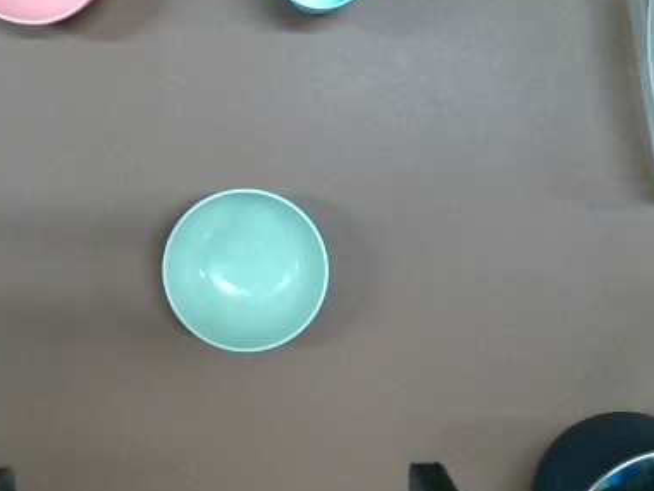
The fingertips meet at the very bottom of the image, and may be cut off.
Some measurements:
What's the range from the camera to the green bowl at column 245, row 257 (cm)? Number only.

58.0

Relative to the gripper, how far over to the left or right is the green bowl (cm)?

0.3 to the right

